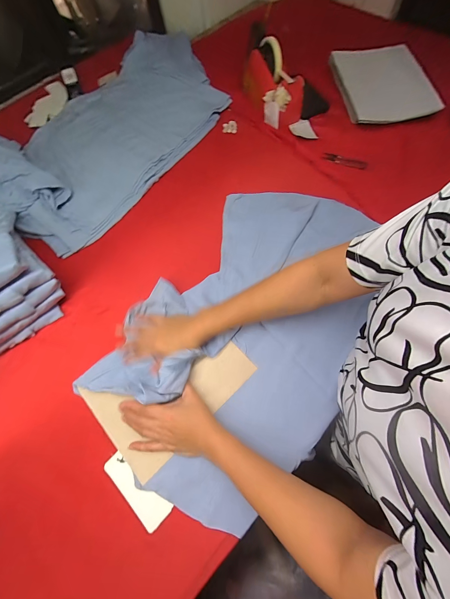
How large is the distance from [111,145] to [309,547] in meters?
0.844

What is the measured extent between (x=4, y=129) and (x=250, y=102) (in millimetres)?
655

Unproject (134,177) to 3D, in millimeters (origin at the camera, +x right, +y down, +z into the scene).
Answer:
(-216, -292, 579)

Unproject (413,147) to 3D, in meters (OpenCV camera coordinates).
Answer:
(0.439, -0.355, 0.565)

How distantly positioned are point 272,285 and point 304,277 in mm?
48

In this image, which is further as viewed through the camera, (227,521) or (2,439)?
(2,439)

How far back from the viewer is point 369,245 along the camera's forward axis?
0.931 feet

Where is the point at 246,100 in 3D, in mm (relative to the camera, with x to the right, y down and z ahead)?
(57, -516, 627)

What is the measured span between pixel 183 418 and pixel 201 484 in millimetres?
107

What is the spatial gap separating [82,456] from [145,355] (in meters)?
0.187

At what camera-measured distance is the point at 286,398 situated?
41.5 centimetres

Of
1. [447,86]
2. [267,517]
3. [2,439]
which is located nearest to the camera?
[267,517]

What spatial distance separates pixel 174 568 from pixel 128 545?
2.86 inches

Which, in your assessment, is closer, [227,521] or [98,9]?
[227,521]

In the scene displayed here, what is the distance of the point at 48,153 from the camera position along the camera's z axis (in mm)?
618

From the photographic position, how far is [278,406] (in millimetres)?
410

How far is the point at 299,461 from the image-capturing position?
37.9 cm

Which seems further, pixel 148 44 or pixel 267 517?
pixel 148 44

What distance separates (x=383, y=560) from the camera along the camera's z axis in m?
0.200

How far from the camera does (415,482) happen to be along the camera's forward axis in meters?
0.175

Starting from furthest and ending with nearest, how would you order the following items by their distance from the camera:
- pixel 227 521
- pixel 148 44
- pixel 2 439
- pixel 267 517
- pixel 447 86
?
pixel 447 86
pixel 148 44
pixel 2 439
pixel 227 521
pixel 267 517

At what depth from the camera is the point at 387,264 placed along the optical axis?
10.30 inches

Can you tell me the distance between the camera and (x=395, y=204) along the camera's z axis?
0.663m
